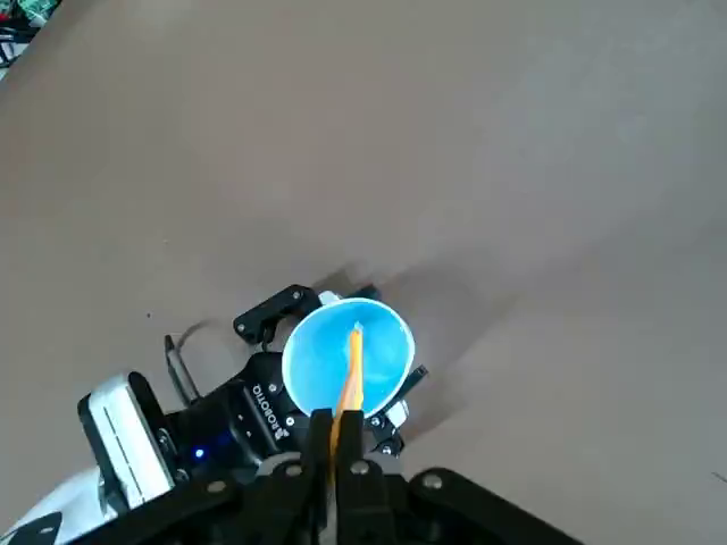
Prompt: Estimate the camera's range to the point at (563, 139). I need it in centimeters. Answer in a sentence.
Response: In camera coordinates, the point at (563, 139) has a depth of 30.2 cm.

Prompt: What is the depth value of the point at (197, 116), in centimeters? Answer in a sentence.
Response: The point at (197, 116) lies at roughly 38.5 cm from the camera.

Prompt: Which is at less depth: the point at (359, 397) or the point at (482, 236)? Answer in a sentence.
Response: Between the point at (359, 397) and the point at (482, 236), the one more in the foreground is the point at (359, 397).

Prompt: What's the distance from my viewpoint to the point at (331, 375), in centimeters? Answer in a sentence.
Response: Along the camera's viewing axis, the point at (331, 375) is 29.1 cm out.

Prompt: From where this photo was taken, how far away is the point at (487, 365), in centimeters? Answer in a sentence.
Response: The camera depth at the point at (487, 365) is 32.0 cm.

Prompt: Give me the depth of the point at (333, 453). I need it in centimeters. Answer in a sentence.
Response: The estimated depth of the point at (333, 453) from the camera is 12.3 cm.

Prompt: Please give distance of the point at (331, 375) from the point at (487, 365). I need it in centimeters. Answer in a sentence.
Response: distance from the point at (331, 375) to the point at (487, 365) is roughly 11.6 cm

